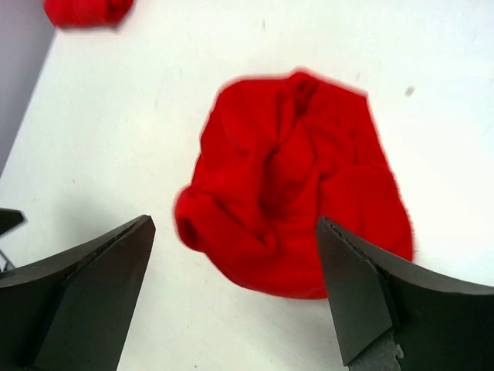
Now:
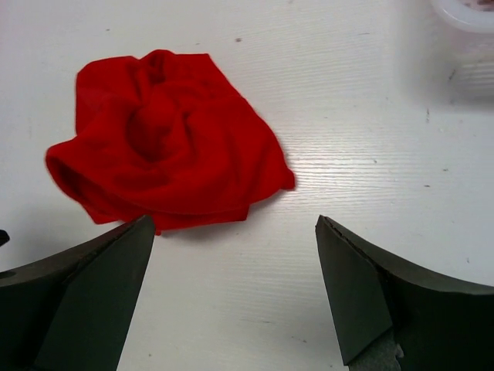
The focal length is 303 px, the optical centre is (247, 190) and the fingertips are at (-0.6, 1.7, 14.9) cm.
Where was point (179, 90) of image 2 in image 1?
[322, 134]
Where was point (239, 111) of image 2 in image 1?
[381, 191]
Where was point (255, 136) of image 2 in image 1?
[390, 225]
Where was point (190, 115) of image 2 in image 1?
[327, 179]
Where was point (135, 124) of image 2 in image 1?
[267, 170]
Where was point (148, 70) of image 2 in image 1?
[295, 98]
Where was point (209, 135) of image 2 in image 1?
[341, 211]
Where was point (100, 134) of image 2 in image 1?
[234, 188]
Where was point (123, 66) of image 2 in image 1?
[274, 93]
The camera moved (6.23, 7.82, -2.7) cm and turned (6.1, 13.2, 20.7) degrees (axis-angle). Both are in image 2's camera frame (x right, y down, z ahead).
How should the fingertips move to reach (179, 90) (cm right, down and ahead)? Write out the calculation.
Same point in image 1: (322, 134)
Lens distortion: small
Corrected for the turn = (322, 134) rotated by (-6.1, -13.2, -20.7) degrees = (234, 158)
Parallax in y = 158 − 90 = 68 px
Pixels from centre = 158 − 190 = -32 px
Depth = (focal length × move down − pixels from centre × move ahead) / parallax = (303 × 7.82 − (-32) × (-2.7)) / 68 = (2369.46 − 86.4) / 68 = 2283.06 / 68 = 33.6 cm
Right of the camera = (x − centre x) × depth / focal length = (179 − 247) × 33.6 / 303 = -7.5 cm
Down from the camera = (y − centre y) × depth / focal length = (90 − 190) × 33.6 / 303 = -11.1 cm
From the fingertips = (right, down, depth) − fingertips = (-7.5, -11.1, 33.6) − (-0.6, 1.7, 14.9) = (-6.9, -12.8, 18.7) cm
Would the fingertips close on that exact spot? no
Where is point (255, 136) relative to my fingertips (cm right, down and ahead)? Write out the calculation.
Same point in image 1: (390, 225)
Lens distortion: small
Corrected for the turn = (390, 225) rotated by (-6.1, -13.2, -20.7) degrees = (322, 216)
Parallax in y = 216 − 136 = 80 px
Pixels from centre = 216 − 190 = 26 px
Depth = (focal length × move down − pixels from centre × move ahead) / parallax = (303 × 7.82 − 26 × (-2.7)) / 80 = (2369.46 − (-70.2)) / 80 = 2439.66 / 80 = 30.5 cm
Right of the camera = (x − centre x) × depth / focal length = (255 − 247) × 30.5 / 303 = 0.8 cm
Down from the camera = (y − centre y) × depth / focal length = (136 − 190) × 30.5 / 303 = -5.4 cm
From the fingertips = (right, down, depth) − fingertips = (0.8, -5.4, 30.5) − (-0.6, 1.7, 14.9) = (1.4, -7.1, 15.6) cm
Would the fingertips close on that exact spot? no
